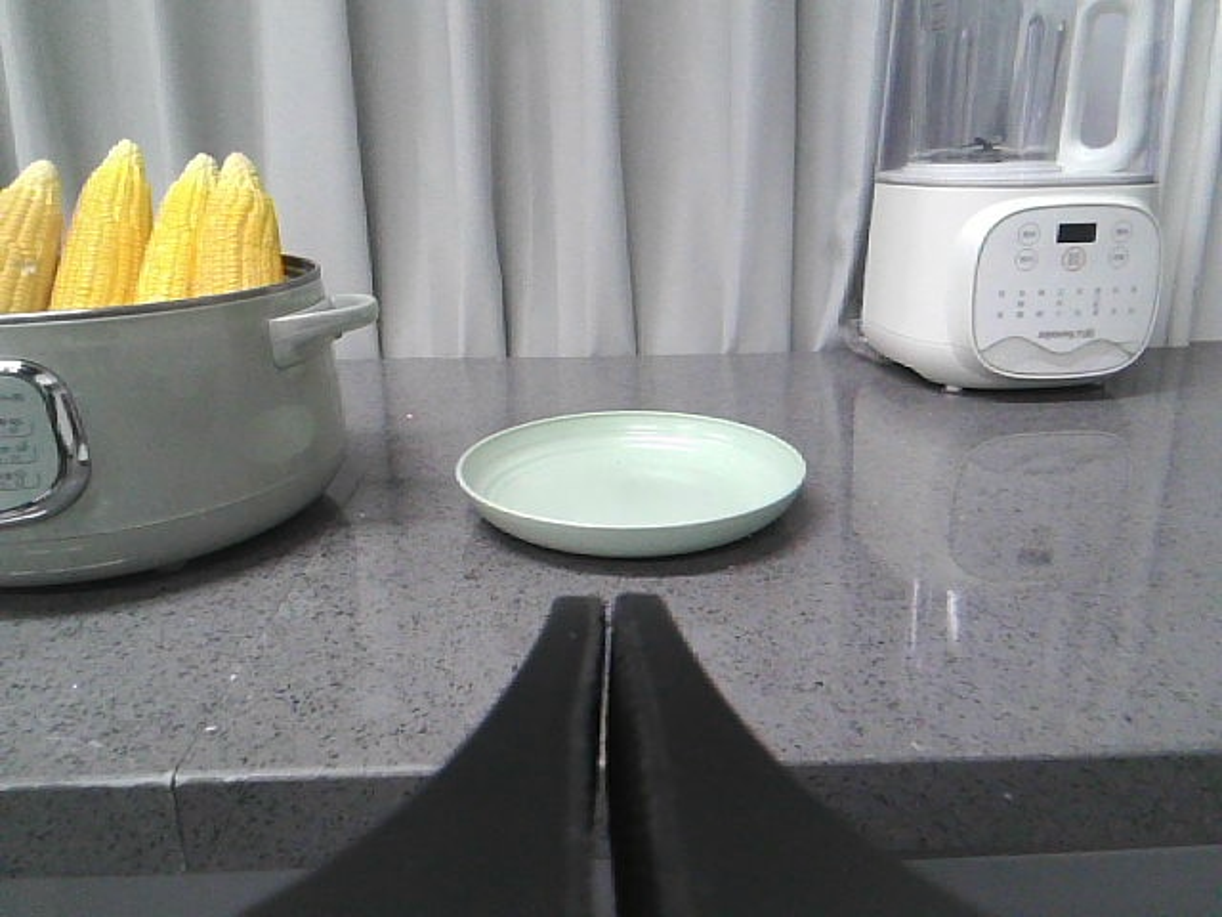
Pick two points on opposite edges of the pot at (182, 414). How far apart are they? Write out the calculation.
Actual span ≈ 11.9 cm
Opposite edges: (160, 304), (210, 549)
Apparent span = sqrt((210 - 160)^2 + (549 - 304)^2) = 250 px
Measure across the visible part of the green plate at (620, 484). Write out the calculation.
Actual span ≈ 18.7 cm
Opposite edges: (461, 484), (800, 484)
Apparent span = 800 - 461 = 339 px
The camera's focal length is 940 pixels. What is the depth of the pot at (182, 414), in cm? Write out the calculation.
Distance = focal length * actual span / apparent span = 940 * 11.9 / 250 = 44.7 cm
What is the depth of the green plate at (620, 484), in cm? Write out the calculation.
Distance = focal length * actual span / apparent span = 940 * 18.7 / 339 = 51.9 cm
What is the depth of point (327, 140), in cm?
86.2
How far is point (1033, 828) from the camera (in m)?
0.338
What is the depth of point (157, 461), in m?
0.431
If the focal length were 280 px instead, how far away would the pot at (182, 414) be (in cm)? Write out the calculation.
Distance = focal length * actual span / apparent span = 280 * 11.9 / 250 = 13.3 cm
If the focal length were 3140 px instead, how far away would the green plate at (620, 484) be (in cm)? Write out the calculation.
Distance = focal length * actual span / apparent span = 3140 * 18.7 / 339 = 173.2 cm
